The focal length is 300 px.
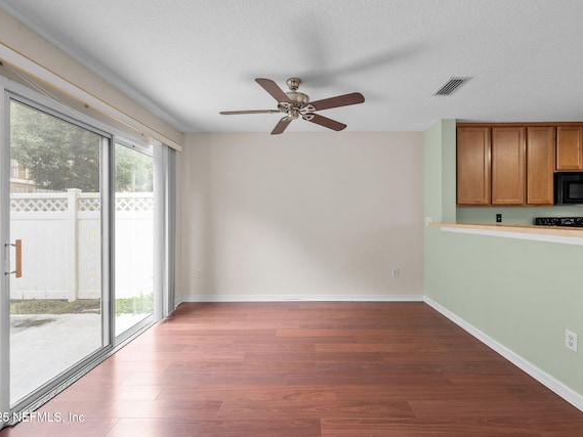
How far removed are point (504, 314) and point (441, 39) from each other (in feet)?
7.36

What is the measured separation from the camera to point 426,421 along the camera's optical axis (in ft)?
5.64

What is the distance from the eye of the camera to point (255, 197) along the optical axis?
4.16 m

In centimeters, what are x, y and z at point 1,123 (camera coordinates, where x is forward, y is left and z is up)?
(169, 160, 53)

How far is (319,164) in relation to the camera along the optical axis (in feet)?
13.6

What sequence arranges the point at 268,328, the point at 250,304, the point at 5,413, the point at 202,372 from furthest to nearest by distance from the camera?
the point at 250,304, the point at 268,328, the point at 202,372, the point at 5,413

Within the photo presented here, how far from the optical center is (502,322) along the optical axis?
8.23ft

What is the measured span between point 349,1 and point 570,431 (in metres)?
2.68

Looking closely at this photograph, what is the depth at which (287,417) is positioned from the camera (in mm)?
1777

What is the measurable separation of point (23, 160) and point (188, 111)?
1.72 meters

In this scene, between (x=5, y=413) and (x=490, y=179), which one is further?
(x=490, y=179)

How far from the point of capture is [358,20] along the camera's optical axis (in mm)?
1766

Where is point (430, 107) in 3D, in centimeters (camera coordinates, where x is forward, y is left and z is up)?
(320, -152, 121)

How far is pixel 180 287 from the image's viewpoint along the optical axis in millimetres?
4144

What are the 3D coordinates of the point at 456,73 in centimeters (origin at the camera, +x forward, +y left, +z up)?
(241, -136, 120)

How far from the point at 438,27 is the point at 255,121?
2241 millimetres

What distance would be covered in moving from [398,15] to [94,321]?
3.22 metres

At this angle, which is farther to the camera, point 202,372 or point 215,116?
point 215,116

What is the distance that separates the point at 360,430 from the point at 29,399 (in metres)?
2.06

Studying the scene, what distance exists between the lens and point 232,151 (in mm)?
4172

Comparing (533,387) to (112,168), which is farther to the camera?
(112,168)

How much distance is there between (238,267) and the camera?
4.17 m

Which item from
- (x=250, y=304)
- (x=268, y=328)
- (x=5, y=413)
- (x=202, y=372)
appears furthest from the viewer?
(x=250, y=304)
